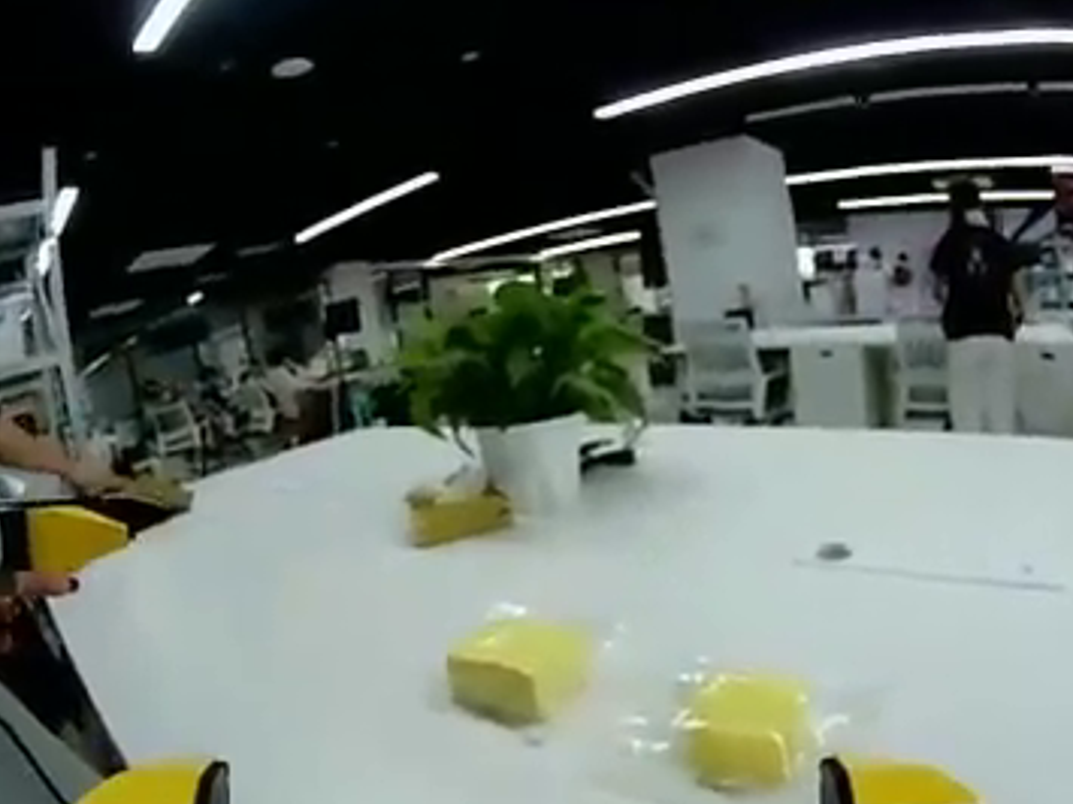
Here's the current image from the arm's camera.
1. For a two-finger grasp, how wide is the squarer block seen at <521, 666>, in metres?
0.104 m
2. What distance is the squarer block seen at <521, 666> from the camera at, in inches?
16.9 in
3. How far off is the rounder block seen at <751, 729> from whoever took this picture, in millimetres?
327 mm
